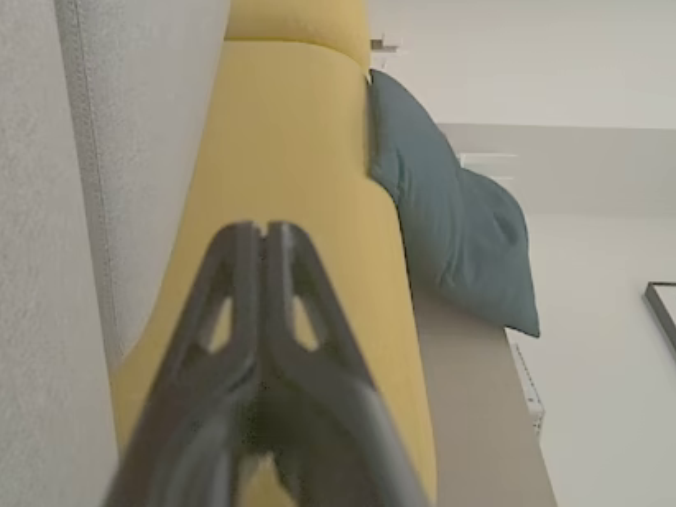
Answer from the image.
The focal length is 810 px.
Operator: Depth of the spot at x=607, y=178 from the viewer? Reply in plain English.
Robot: Looks like 7.4ft.
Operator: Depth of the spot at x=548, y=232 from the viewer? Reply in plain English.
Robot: Looks like 7.4ft.
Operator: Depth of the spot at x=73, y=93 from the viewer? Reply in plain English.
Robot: Looks like 2.0ft.
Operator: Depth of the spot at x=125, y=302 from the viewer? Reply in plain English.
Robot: Looks like 2.6ft.
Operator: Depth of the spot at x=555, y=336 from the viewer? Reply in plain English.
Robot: Looks like 6.3ft.
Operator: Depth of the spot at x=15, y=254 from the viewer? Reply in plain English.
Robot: Looks like 1.1ft.
